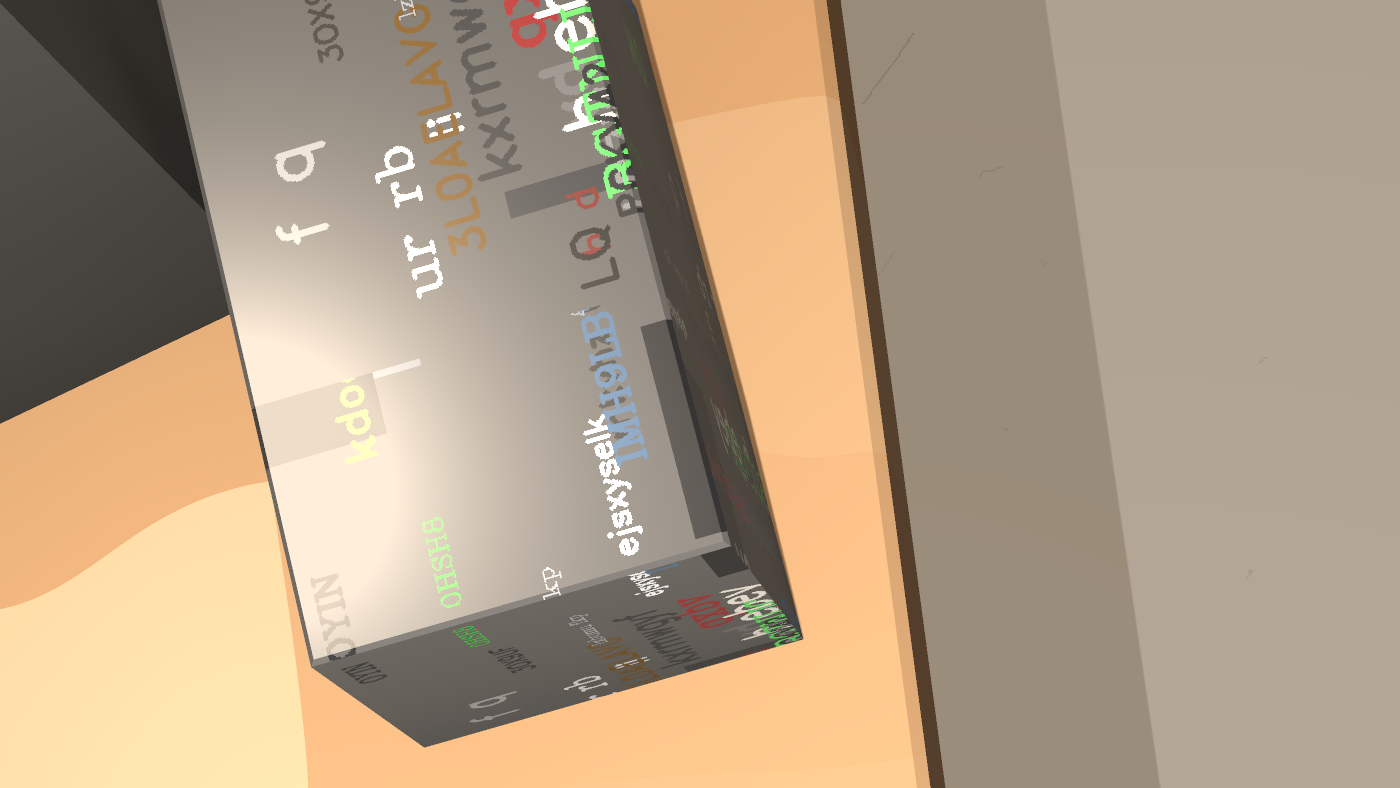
1. Distance of point (x=519, y=693) from the lens?
0.69 metres
2. Let me know the depth of the box at (x=477, y=351).
0.64 metres
3. Which is closer to where the photo was taken from, point (x=1142, y=767) or point (x=569, y=406)?
point (x=569, y=406)
4. Say the depth of point (x=1280, y=378).
1.65 metres
